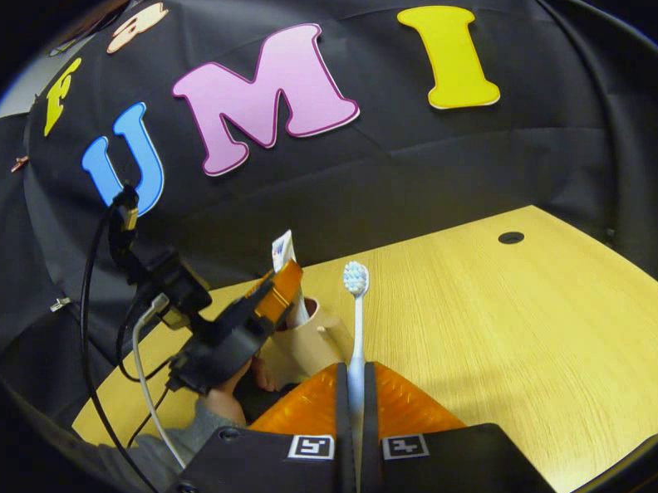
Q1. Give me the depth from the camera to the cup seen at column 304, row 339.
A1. The cup seen at column 304, row 339 sits about 28.3 cm away.

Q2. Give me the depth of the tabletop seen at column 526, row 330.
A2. The tabletop seen at column 526, row 330 sits about 22.1 cm away.

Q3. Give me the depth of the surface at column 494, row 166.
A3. The surface at column 494, row 166 sits about 44.7 cm away.

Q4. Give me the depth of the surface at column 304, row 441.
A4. The surface at column 304, row 441 sits about 6.3 cm away.

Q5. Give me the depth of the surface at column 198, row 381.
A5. The surface at column 198, row 381 sits about 18.1 cm away.

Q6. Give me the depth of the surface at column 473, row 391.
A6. The surface at column 473, row 391 sits about 19.1 cm away.

